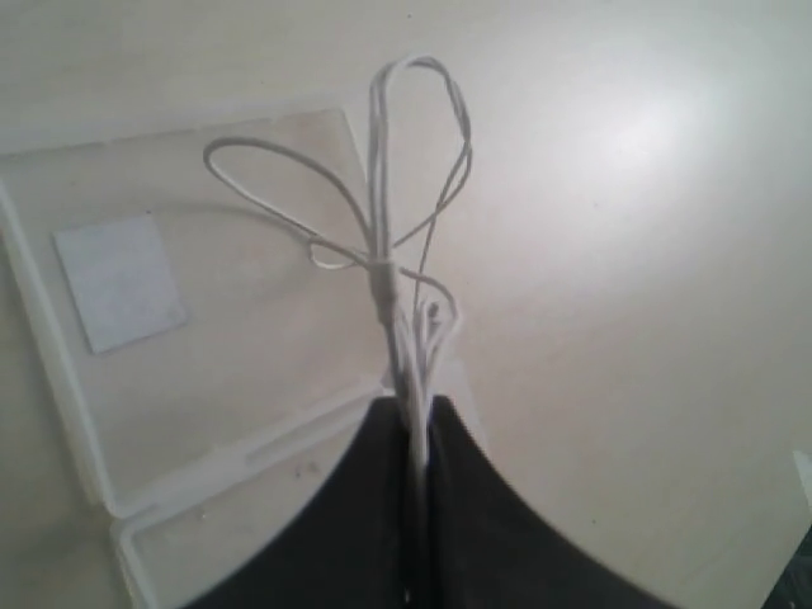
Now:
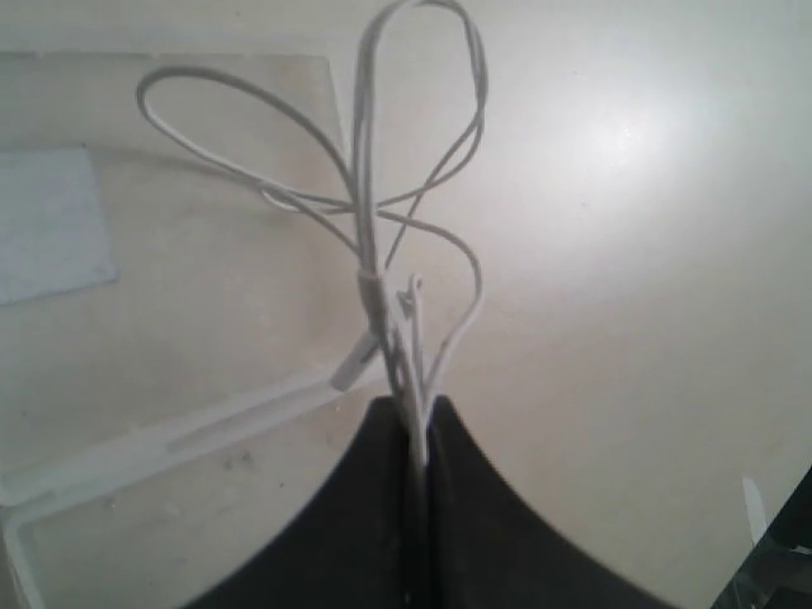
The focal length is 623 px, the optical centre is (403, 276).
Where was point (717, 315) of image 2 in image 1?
[744, 295]
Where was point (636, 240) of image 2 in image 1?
[650, 233]
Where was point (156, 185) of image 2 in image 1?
[211, 238]
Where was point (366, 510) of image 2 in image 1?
on the gripper
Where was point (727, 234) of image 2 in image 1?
[743, 216]
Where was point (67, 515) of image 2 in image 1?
[169, 525]
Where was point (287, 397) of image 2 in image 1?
[341, 409]
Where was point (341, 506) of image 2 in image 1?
on the gripper
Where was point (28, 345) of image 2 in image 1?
[123, 383]
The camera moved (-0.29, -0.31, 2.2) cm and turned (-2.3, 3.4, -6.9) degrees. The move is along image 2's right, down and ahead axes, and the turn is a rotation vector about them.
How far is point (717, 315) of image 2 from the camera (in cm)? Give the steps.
In image 1: (744, 295)
Lens distortion: small
With the camera's turn undone = (744, 295) rotated by (2.3, -3.4, 6.9) degrees = (694, 307)
Disparity in x = 694 - 717 = -23 px
Pixels from centre = 694 - 403 = 291 px
Depth = (focal length · move right - pixels from centre · move ahead) / disparity = (623 · (-0.29) - 291 · 2.2) / (-23) = (-180.67 - 640.2) / (-23) = -820.87 / (-23) = 35.7 cm
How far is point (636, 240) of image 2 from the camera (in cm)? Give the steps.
In image 1: (650, 233)
Lens distortion: small
With the camera's turn undone = (650, 233) rotated by (2.3, -3.4, 6.9) degrees = (614, 236)
Disparity in x = 614 - 636 = -22 px
Pixels from centre = 614 - 403 = 211 px
Depth = (focal length · move right - pixels from centre · move ahead) / disparity = (623 · (-0.29) - 211 · 2.2) / (-22) = (-180.67 - 464.2) / (-22) = -644.87 / (-22) = 29.3 cm
